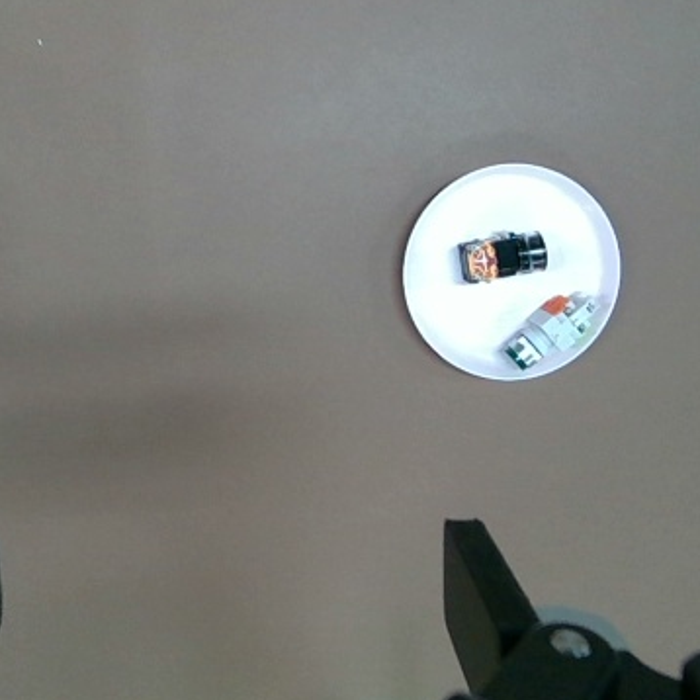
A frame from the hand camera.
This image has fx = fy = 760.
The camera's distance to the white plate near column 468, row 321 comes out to 65.7 cm.
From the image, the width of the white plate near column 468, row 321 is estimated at 18.3 cm.
